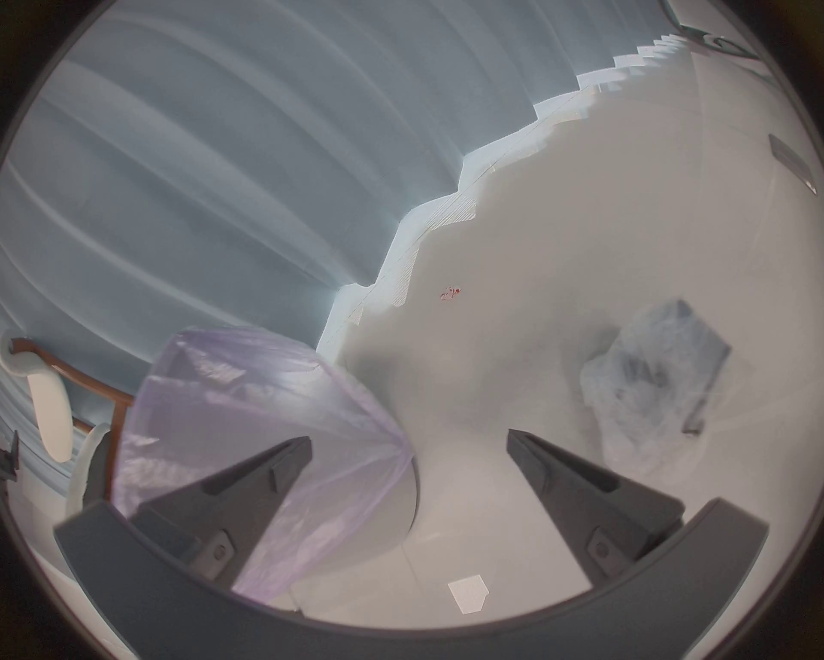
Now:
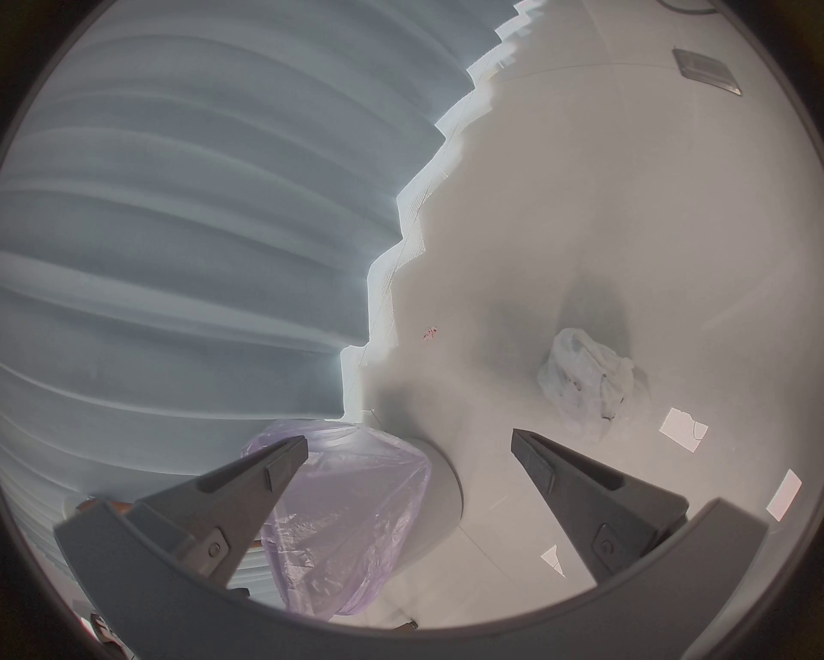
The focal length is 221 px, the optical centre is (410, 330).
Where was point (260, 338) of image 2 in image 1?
[261, 235]
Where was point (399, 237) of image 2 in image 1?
[454, 190]
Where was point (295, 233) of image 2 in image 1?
[348, 140]
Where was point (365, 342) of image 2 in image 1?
[370, 283]
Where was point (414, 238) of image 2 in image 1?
[468, 200]
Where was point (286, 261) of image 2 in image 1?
[326, 163]
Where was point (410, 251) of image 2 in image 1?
[458, 210]
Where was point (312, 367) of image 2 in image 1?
[302, 291]
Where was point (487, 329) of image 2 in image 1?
[525, 305]
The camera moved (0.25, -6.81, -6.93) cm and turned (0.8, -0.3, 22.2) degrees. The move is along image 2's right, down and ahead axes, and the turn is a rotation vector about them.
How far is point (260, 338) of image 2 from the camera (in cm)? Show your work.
In image 1: (261, 235)
Lens distortion: too large to triangulate
Depth ≈ 40.2 cm
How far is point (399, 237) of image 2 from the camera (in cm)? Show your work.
In image 1: (454, 190)
Lens distortion: too large to triangulate
Depth ≈ 43.0 cm
